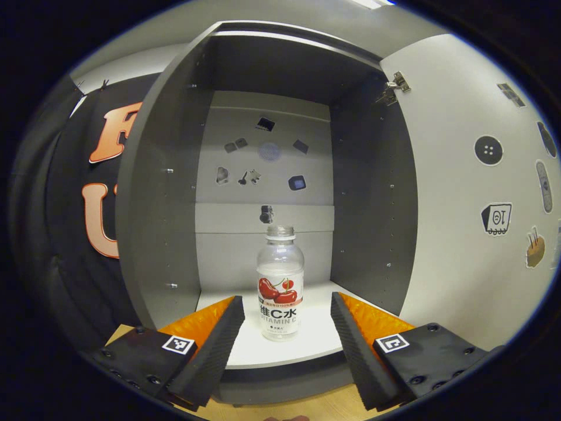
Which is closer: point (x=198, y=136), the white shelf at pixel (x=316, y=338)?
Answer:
white shelf at pixel (x=316, y=338)
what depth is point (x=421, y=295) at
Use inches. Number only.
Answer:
8.4
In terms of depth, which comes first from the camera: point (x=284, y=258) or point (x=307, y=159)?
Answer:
point (x=284, y=258)
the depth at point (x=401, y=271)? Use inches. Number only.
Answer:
10.7
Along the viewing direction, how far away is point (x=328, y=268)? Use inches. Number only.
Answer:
20.5
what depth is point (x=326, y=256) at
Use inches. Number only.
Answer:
20.3
